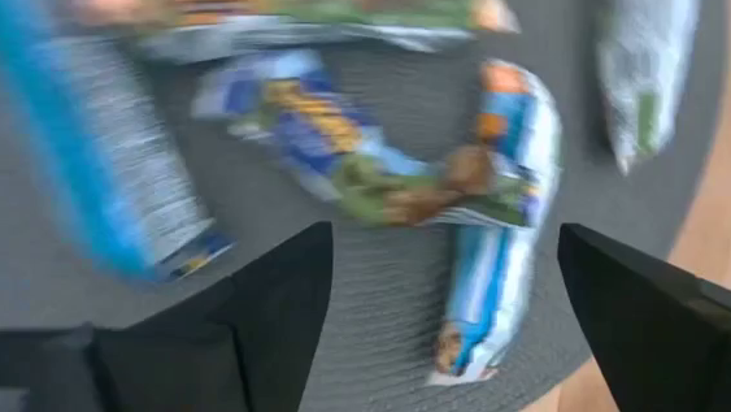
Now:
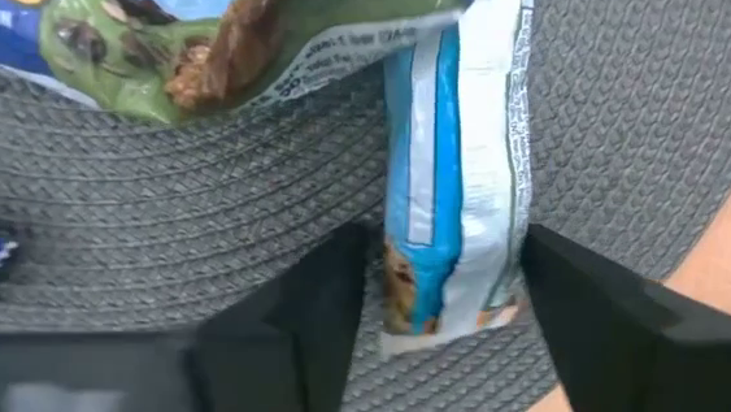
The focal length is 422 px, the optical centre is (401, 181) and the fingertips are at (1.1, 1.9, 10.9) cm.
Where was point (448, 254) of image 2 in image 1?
[481, 331]
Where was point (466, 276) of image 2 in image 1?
[487, 345]
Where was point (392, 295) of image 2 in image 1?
[445, 349]
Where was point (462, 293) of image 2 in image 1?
[482, 354]
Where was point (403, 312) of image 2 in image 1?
[450, 360]
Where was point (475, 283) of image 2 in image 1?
[489, 350]
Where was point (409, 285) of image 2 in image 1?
[458, 344]
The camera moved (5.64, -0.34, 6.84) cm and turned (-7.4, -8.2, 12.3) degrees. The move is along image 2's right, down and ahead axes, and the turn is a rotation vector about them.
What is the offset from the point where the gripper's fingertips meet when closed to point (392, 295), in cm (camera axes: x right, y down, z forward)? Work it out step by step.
Match in image 1: (445, 349)
Lens distortion: small
Without the rotation = (445, 349) rotated by (7.4, 8.2, -12.3) degrees = (533, 274)
Disparity in x = 533 - 392 = 141 px
Pixels from centre = 533 - 401 = 132 px
Depth = (focal length * move right - pixels from centre * move ahead) / disparity = (422 * 5.64 - 132 * 6.84) / 141 = (2380.08 - 902.88) / 141 = 1477.2 / 141 = 10.5 cm
Right of the camera = (x - centre x) * depth / focal length = (392 - 401) * 10.5 / 422 = -0.2 cm
Down from the camera = (y - centre y) * depth / focal length = (295 - 181) * 10.5 / 422 = 2.8 cm
From the fingertips = (right, down, depth) - fingertips = (-0.2, 2.8, 10.5) - (1.1, 1.9, 10.9) = (-1.3, 0.9, -0.4) cm
Would closing now pinch that exact spot? yes
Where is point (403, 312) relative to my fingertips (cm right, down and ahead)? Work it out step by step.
Match in image 1: (450, 360)
Lens distortion: small
Without the rotation = (450, 360) rotated by (7.4, 8.2, -12.3) degrees = (540, 283)
Disparity in x = 540 - 403 = 137 px
Pixels from centre = 540 - 401 = 139 px
Depth = (focal length * move right - pixels from centre * move ahead) / disparity = (422 * 5.64 - 139 * 6.84) / 137 = (2380.08 - 950.76) / 137 = 1429.32 / 137 = 10.4 cm
Right of the camera = (x - centre x) * depth / focal length = (403 - 401) * 10.4 / 422 = 0.0 cm
Down from the camera = (y - centre y) * depth / focal length = (312 - 181) * 10.4 / 422 = 3.2 cm
From the fingertips = (right, down, depth) - fingertips = (0.0, 3.2, 10.4) - (1.1, 1.9, 10.9) = (-1.1, 1.3, -0.5) cm
Would closing now pinch that exact spot? maybe
